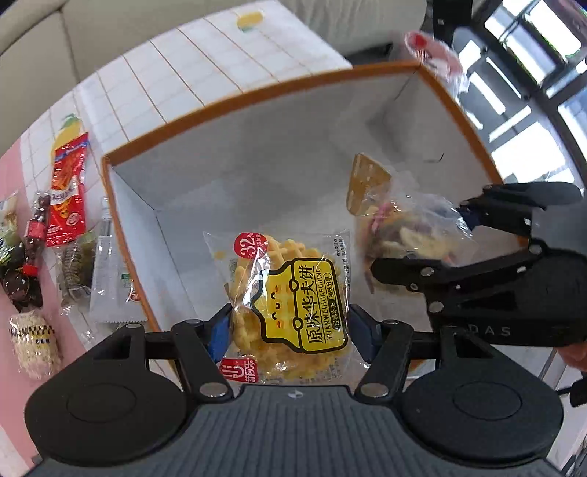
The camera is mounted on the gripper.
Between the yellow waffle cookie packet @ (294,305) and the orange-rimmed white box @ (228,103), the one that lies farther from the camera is the orange-rimmed white box.
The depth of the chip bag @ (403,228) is 157 millimeters.
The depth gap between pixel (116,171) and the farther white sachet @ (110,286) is 47 millimeters.
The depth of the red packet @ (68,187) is 223 millimeters.
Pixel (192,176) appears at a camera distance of 223 millimeters.
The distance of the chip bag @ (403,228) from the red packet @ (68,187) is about 331 millimeters.
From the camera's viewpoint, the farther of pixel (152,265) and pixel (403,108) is pixel (403,108).
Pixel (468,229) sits 156 millimeters from the camera.
